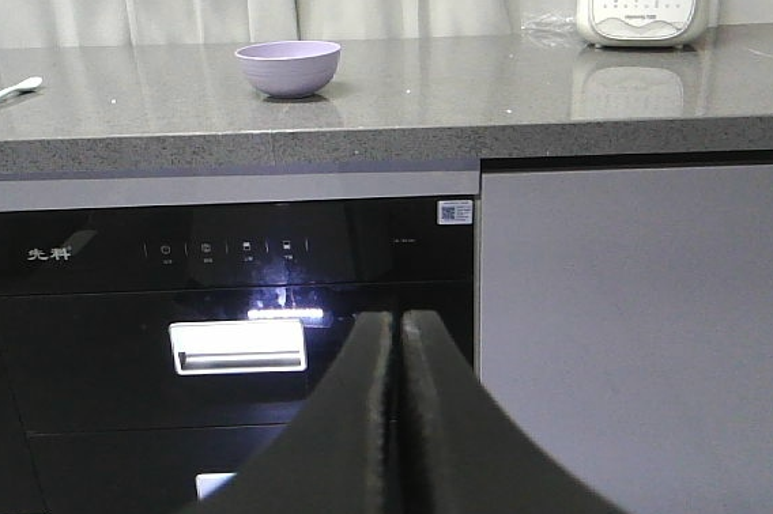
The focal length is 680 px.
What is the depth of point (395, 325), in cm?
11.2
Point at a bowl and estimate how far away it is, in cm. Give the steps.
Pixel: (286, 68)
Edges: (242, 70), (335, 70)
Size in the image = 335 − 242 = 93 px
Actual size ≈ 11.2 cm
Distance = focal length × actual size ÷ size in the image = 680 × 11.2 ÷ 93 = 81.9 cm
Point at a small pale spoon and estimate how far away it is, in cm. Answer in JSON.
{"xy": [29, 84], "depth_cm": 94.6}
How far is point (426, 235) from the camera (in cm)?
79.2
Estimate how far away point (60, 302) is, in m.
0.82
